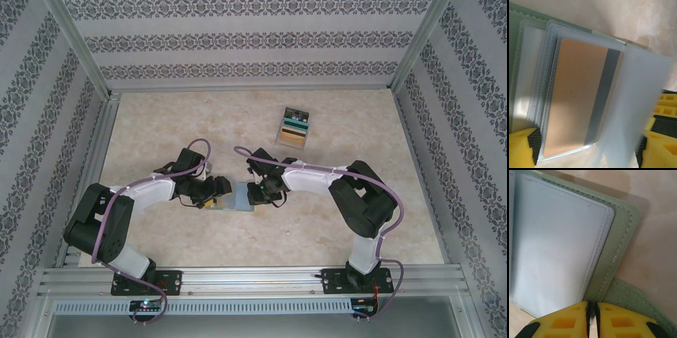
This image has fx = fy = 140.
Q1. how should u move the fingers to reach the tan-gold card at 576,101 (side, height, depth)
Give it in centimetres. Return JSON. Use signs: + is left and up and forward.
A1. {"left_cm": 0.8, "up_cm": 1.6, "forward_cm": 1.8}

